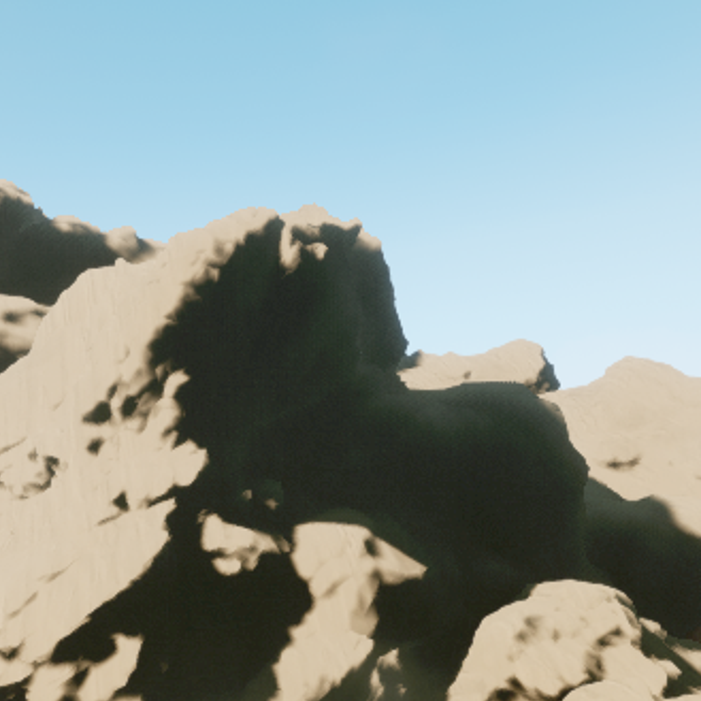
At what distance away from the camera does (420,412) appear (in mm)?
64956

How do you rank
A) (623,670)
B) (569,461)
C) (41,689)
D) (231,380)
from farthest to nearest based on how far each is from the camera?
(569,461) → (231,380) → (623,670) → (41,689)

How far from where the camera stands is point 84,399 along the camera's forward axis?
52153 mm

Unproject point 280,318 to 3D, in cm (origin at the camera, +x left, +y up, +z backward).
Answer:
(540, 219, -5237)

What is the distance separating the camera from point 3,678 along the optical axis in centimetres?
3929

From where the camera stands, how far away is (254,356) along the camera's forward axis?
52.9 meters

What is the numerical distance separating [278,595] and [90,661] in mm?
12346

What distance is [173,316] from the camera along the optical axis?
49.3 m

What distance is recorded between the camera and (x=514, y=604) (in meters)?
47.1

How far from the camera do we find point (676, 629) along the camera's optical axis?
62.0 metres

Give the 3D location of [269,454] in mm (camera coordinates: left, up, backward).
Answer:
(6523, -8607, -54236)

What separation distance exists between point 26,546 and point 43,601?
1063cm

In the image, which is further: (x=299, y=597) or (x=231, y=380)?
(x=231, y=380)

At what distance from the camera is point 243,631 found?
145 feet

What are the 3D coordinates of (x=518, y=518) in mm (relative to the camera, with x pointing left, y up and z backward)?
(-14914, -15199, -59635)

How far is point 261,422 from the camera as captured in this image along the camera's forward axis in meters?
57.2

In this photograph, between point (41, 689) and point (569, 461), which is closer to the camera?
point (41, 689)

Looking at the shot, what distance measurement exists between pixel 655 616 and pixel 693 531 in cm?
1028

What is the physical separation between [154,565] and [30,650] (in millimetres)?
8333

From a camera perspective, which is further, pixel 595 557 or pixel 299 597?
pixel 595 557

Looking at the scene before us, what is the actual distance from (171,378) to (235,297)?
27.0ft

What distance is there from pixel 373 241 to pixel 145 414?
3071 cm

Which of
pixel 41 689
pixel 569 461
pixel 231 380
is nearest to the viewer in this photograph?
pixel 41 689
